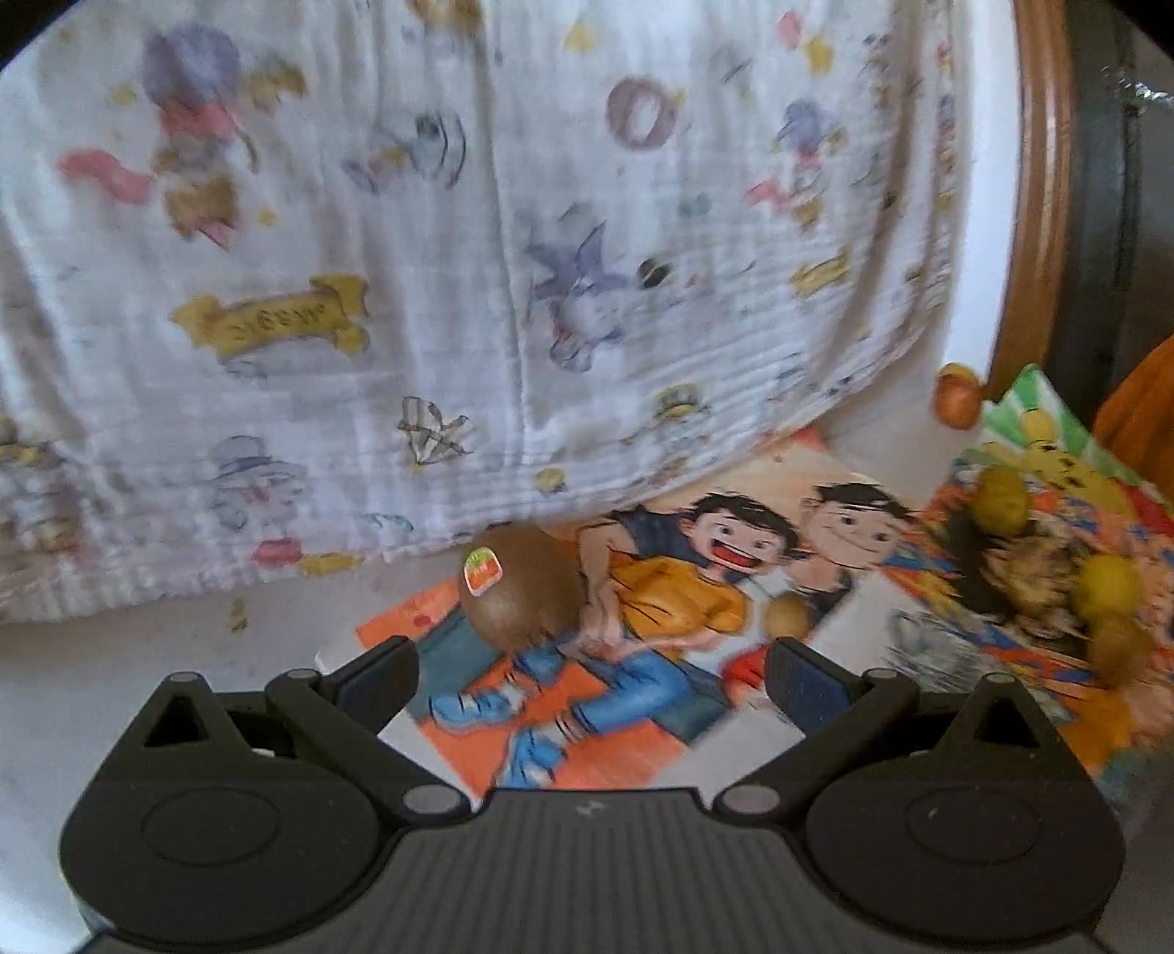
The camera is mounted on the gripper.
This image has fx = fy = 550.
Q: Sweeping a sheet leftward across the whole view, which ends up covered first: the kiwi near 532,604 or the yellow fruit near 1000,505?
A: the yellow fruit
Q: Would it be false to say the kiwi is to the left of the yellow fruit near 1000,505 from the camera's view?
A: no
